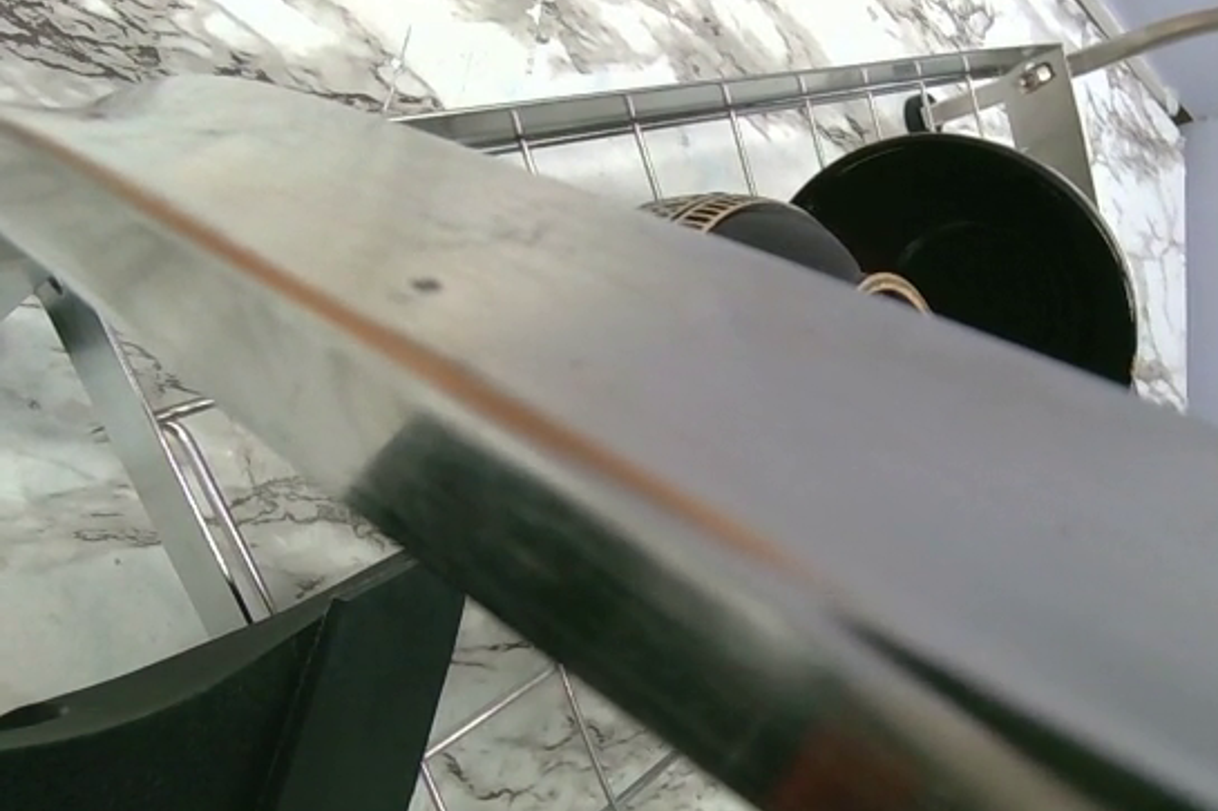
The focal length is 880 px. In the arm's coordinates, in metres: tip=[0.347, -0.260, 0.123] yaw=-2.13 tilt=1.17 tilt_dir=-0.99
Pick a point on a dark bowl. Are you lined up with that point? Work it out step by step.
Dark bowl: pixel (1006, 249)
Where the gripper would land, going straight down: (395, 554)
Error right in the image ≈ 0.127 m
Error up in the image ≈ 0.085 m
Image right, in the arm's axes = (cos(yaw), sin(yaw)) = (cos(-2.13), sin(-2.13)) = (-0.531, -0.848)
Image up, in the arm's axes = (-sin(yaw), cos(yaw)) = (0.848, -0.531)
Move = error right × image right + error up × image up = 0.127 × (-0.531, -0.848) + 0.085 × (0.848, -0.531) = (0.005, -0.153) m
Target = tip + move = (0.347, -0.260) + (0.005, -0.153) = (0.352, -0.413) m
Length of the move = √(0.005² + (-0.153)²) = 0.153 m
Lined up (within 0.02 m)? 0.153 ≥ 0.02, so no
